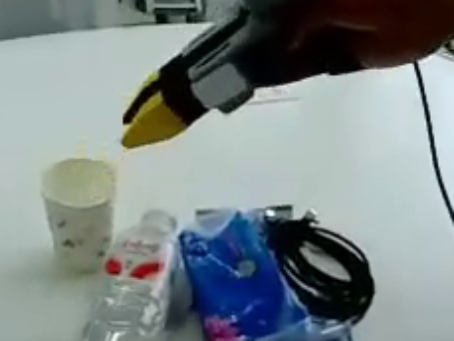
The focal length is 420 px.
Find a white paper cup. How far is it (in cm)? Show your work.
Pixel: (78, 187)
Edges: (78, 159), (78, 270)
Size in pixels = 270 − 159 = 111 px
True size ≈ 9.7 cm
Depth = focal length × true size / size in pixels = 420 × 9.7 / 111 = 36.7 cm
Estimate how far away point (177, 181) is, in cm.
48.3
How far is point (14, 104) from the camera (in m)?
0.662
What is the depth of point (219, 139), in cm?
57.5
